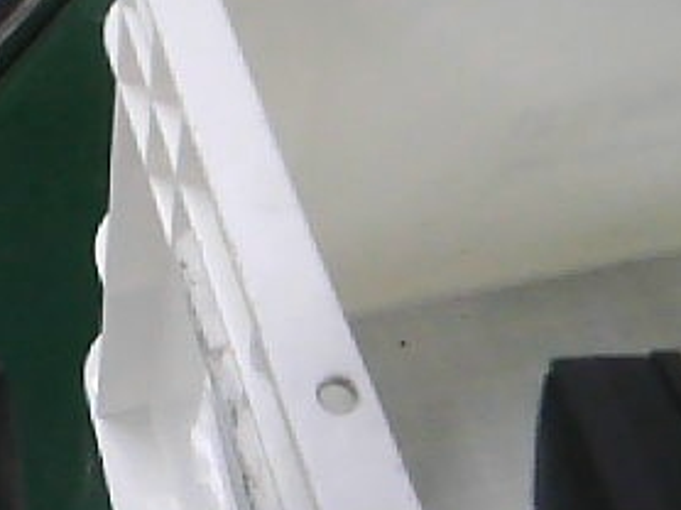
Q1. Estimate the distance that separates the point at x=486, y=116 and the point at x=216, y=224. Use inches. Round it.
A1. 7 in

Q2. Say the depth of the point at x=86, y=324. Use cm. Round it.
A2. 44 cm

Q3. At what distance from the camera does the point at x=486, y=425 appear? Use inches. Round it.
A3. 17 in

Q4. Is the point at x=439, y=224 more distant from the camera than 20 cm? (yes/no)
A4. yes

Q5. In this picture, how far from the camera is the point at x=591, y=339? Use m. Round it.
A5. 0.47 m

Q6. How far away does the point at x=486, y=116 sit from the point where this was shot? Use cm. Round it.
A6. 37 cm

